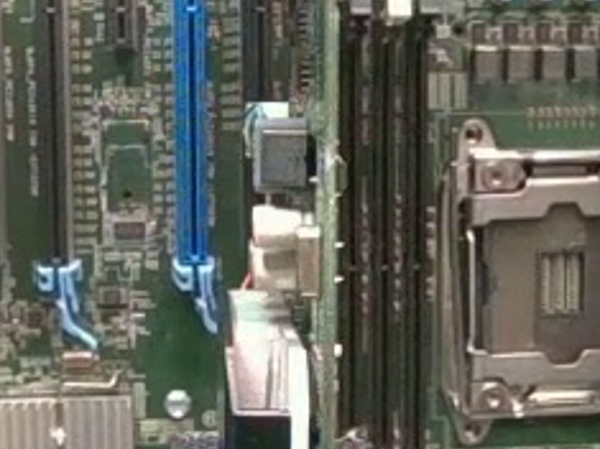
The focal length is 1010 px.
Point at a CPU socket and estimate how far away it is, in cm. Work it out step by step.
Pixel: (560, 235)
Edge pixels: (556, 152), (560, 415)
Span in the image = √((560 − 556)² + (415 − 152)²) = 263 px
Physical span ≈ 8.3 cm
Distance from the camera = focal length × physical span ÷ span in the image = 1010 × 8.3 ÷ 263 = 31.9 cm
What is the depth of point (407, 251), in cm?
31.0
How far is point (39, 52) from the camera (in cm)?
30.0
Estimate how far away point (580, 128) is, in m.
0.314
